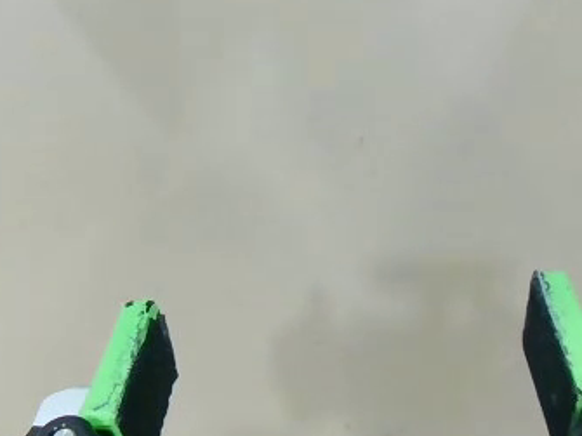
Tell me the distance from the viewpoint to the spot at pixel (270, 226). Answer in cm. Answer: 41.2
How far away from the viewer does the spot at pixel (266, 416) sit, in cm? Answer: 39.4
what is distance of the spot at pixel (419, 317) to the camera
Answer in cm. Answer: 39.2
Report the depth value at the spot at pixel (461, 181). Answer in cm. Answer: 40.1
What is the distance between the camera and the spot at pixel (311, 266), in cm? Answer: 40.5
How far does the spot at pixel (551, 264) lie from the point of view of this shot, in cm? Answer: 38.5
